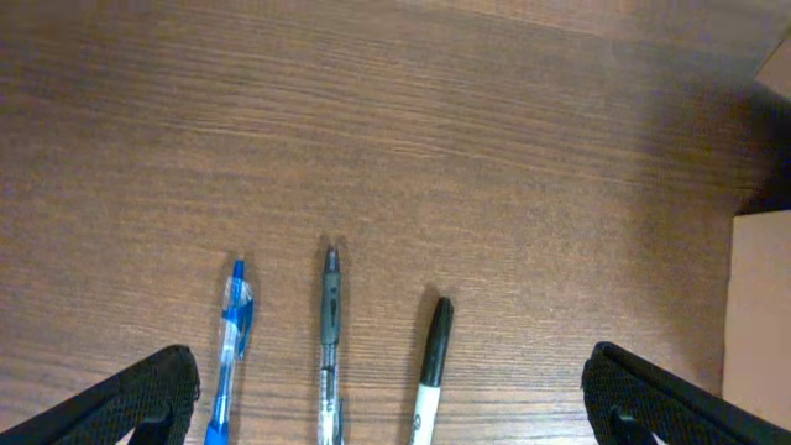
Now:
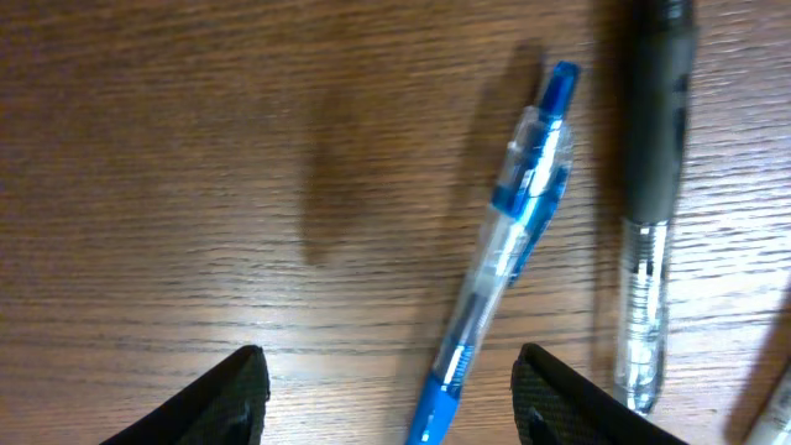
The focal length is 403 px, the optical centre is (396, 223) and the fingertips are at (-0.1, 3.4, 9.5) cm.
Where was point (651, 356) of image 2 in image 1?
[330, 422]
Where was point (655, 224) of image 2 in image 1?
[329, 344]
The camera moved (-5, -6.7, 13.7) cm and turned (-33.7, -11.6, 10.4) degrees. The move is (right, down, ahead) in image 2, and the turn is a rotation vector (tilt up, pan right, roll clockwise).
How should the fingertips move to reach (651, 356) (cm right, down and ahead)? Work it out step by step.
In image 1: (330, 422)
Lens distortion: small
With the camera's turn undone = (330, 422) rotated by (33.7, 11.6, -10.4) degrees = (429, 171)
Parallax in x = 429 - 651 = -222 px
Pixels from centre = 429 - 396 = 33 px
Depth = (focal length * move right - pixels from centre * move ahead) / parallax = (403 * (-5) - 33 * 13.7) / (-222) = (-2015 - 452.1) / (-222) = -2467.1 / (-222) = 11.1 cm
Right of the camera = (x - centre x) * depth / focal length = (651 - 396) * 11.1 / 403 = 7.0 cm
Down from the camera = (y - centre y) * depth / focal length = (356 - 223) * 11.1 / 403 = 3.7 cm
From the fingertips = (right, down, depth) - fingertips = (7.0, 3.7, 11.1) - (-0.1, 3.4, 9.5) = (7.1, 0.3, 1.6) cm
Between the fingers? no
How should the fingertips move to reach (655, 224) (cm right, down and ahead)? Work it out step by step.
In image 1: (329, 344)
Lens distortion: small
With the camera's turn undone = (329, 344) rotated by (33.7, 11.6, -10.4) degrees = (414, 103)
Parallax in x = 414 - 655 = -241 px
Pixels from centre = 414 - 396 = 18 px
Depth = (focal length * move right - pixels from centre * move ahead) / parallax = (403 * (-5) - 18 * 13.7) / (-241) = (-2015 - 246.6) / (-241) = -2261.6 / (-241) = 9.4 cm
Right of the camera = (x - centre x) * depth / focal length = (655 - 396) * 9.4 / 403 = 6.0 cm
Down from the camera = (y - centre y) * depth / focal length = (224 - 223) * 9.4 / 403 = 0.0 cm
From the fingertips = (right, down, depth) - fingertips = (6.0, 0.0, 9.4) - (-0.1, 3.4, 9.5) = (6.1, -3.4, -0.1) cm
Between the fingers? no
